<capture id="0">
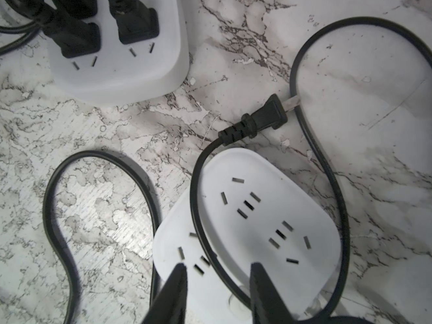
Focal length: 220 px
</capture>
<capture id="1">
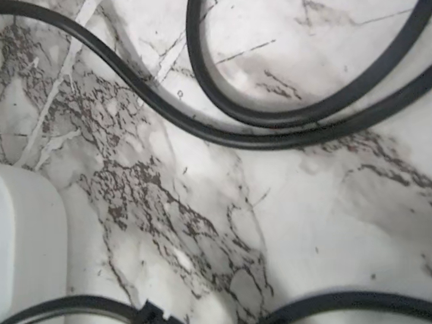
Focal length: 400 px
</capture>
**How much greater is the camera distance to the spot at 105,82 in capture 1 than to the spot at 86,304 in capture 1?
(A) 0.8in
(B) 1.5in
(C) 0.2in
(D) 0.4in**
B

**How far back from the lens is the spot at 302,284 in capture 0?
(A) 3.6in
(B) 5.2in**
B

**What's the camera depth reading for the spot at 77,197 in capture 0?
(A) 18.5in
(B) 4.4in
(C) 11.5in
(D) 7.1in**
D

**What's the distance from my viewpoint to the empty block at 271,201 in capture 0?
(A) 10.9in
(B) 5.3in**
B

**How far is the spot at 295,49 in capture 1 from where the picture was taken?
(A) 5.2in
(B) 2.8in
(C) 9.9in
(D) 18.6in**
A

